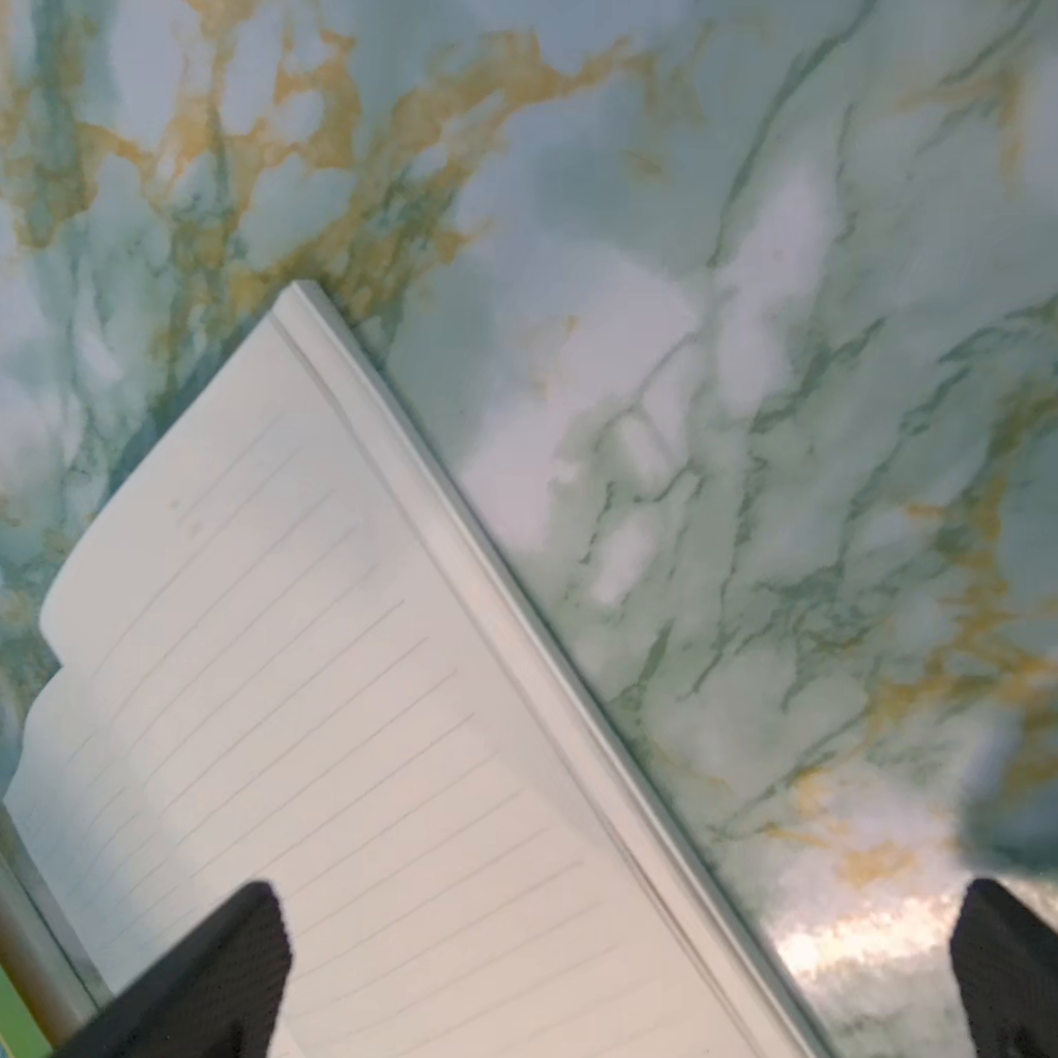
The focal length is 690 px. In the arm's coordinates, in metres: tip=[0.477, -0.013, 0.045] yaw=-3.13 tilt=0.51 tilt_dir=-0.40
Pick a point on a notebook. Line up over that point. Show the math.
Notebook: pixel (317, 712)
Going straight down, the gripper lands at: (678, 787)
Offset right in the image ≈ -0.088 m
Offset up in the image ≈ -0.008 m (measured parallel to the ground, though from here the point appears above the landing spot)
Image right, in the arm's axes = (cos(yaw), sin(yaw)) = (cos(-3.13), sin(-3.13)) = (-1.000, -0.012)
Image up, in the arm's axes = (-sin(yaw), cos(yaw)) = (0.012, -1.000)
Move = offset right × image right + offset up × image up = -0.088 × (-1.000, -0.012) + (-0.008) × (0.012, -1.000) = (0.088, 0.009) m
Goal = tip + move = (0.477, -0.013) + (0.088, 0.009) = (0.565, -0.004) m
Length of the move = √(0.088² + 0.009²) = 0.088 m
Lined up to begin with (within 0.02 m)? 0.088 ≥ 0.02, so no
